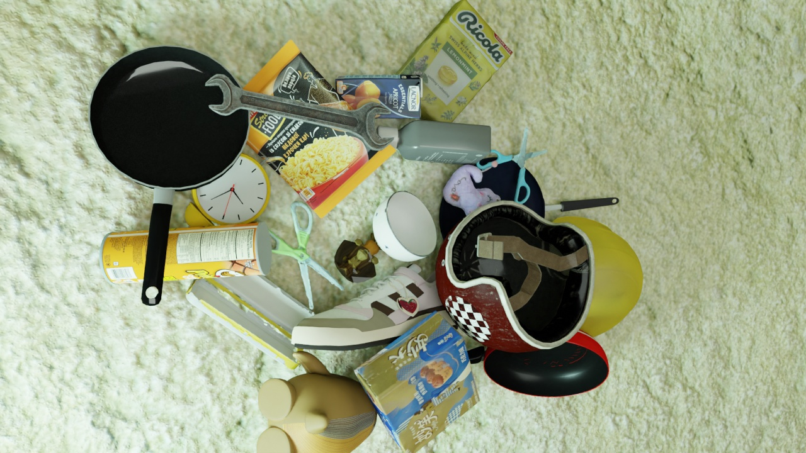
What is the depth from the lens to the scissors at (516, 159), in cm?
98.7
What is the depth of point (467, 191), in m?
0.940
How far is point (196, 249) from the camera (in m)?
0.772
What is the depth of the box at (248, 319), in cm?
87.9
